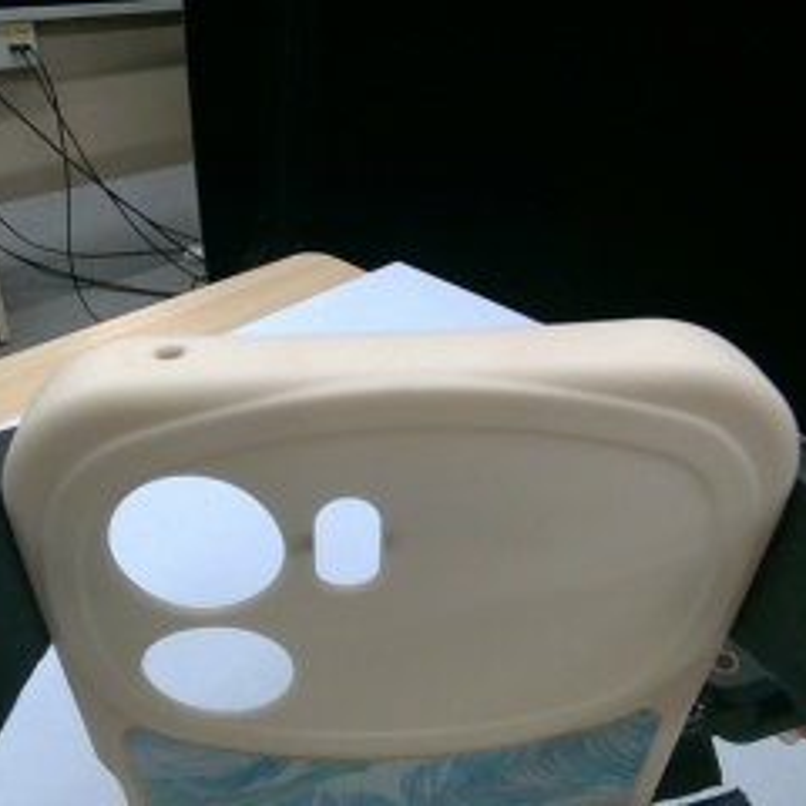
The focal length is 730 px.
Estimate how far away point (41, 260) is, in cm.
202.9
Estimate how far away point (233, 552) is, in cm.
32.4
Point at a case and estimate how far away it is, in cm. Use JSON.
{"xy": [404, 505], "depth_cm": 7.8}
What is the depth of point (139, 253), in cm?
207.6
